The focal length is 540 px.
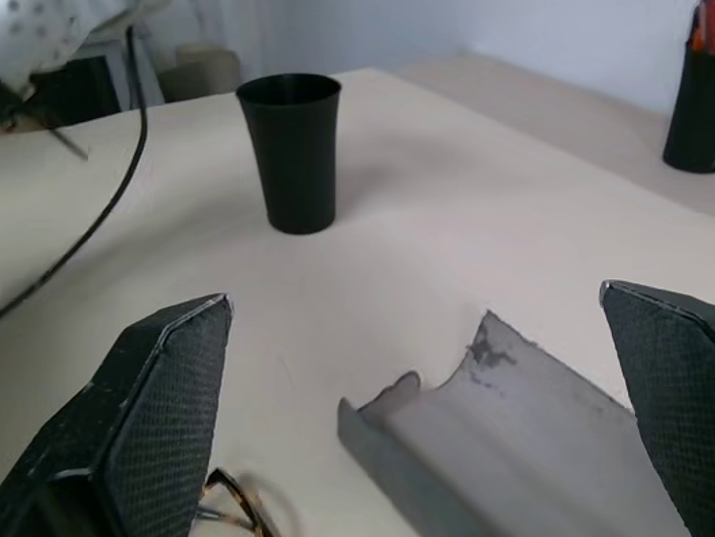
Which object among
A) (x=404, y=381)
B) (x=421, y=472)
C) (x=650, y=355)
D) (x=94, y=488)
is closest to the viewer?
(x=94, y=488)

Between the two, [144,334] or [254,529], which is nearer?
[144,334]

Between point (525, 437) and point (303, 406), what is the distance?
0.124m

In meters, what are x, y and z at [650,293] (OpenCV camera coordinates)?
(0.048, 0.004, 0.086)

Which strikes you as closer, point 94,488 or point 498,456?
point 94,488

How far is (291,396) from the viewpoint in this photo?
0.313m

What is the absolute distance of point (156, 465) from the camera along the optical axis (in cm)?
6.7

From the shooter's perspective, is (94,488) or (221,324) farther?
(221,324)

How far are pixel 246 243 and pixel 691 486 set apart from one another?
40.5cm

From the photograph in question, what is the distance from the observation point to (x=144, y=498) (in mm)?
64

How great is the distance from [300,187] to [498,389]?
22.3 centimetres

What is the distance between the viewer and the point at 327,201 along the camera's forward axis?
0.453 m

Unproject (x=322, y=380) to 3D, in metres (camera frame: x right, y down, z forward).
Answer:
(-0.021, 0.068, 0.324)

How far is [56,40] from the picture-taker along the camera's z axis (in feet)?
1.004

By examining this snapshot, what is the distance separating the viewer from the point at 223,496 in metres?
0.264

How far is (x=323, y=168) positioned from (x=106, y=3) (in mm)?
187

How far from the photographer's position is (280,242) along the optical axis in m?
0.449

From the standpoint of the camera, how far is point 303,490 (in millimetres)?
266

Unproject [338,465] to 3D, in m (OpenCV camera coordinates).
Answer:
(-0.010, 0.103, 0.277)

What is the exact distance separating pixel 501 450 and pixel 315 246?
0.229m

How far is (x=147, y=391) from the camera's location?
6.5 centimetres

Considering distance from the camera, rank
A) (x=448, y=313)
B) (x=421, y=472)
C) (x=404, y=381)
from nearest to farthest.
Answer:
1. (x=421, y=472)
2. (x=404, y=381)
3. (x=448, y=313)
